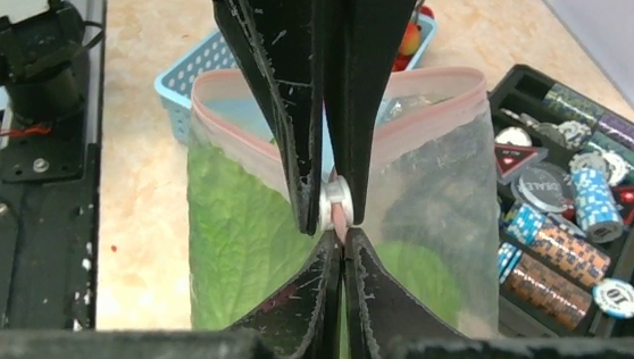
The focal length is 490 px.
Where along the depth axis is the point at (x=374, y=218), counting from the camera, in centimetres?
17.6 cm.
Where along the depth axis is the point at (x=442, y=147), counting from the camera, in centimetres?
18.3 cm.
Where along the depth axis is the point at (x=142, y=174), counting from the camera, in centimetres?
52.8 cm.
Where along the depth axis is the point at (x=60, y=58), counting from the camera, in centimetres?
47.7 cm.
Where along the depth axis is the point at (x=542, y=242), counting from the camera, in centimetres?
44.1 cm.
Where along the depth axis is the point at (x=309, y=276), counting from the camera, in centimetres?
10.6 cm.
